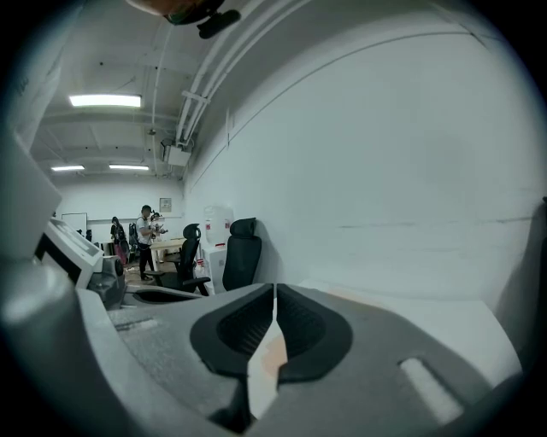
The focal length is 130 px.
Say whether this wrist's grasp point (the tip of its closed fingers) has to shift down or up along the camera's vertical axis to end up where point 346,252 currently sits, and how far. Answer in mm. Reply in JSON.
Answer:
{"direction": "down", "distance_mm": 115}

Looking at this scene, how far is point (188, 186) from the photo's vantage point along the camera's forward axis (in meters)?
3.516

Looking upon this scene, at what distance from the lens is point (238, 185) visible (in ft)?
4.251

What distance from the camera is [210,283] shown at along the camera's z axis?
1.186m

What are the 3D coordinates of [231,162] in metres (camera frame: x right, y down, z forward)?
(-0.511, -0.657, 1.418)

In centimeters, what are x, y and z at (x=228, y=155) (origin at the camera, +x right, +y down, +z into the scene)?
(-57.3, -78.3, 147.9)

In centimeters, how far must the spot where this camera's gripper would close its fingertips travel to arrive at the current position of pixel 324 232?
61.2

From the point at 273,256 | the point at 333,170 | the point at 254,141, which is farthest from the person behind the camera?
the point at 254,141

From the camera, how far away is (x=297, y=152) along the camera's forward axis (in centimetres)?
76.4

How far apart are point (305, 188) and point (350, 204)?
0.275 metres

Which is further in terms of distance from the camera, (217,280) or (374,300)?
(217,280)

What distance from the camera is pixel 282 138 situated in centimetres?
84.6

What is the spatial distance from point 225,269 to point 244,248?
0.348 m

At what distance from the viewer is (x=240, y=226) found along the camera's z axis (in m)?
1.053

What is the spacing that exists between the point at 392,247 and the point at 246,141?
4.642 feet

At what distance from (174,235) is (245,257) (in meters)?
4.716

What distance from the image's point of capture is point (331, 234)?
0.627 metres

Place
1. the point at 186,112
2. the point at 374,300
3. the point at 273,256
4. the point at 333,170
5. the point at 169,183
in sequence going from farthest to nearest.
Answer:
the point at 169,183
the point at 186,112
the point at 273,256
the point at 333,170
the point at 374,300

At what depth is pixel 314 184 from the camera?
68.7 cm

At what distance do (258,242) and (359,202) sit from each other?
2.177ft

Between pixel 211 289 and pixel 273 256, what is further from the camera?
pixel 211 289

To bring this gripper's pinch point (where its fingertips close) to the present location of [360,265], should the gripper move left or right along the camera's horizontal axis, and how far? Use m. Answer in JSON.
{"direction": "right", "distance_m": 0.410}

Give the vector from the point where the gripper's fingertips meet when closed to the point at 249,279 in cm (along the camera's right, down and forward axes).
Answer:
(-16.8, 38.0, 73.5)

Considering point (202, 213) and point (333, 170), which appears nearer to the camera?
point (333, 170)

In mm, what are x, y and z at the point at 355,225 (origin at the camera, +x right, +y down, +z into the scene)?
(375, 37, 540)

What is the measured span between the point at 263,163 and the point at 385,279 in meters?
1.081

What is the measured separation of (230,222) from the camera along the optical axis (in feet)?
4.540
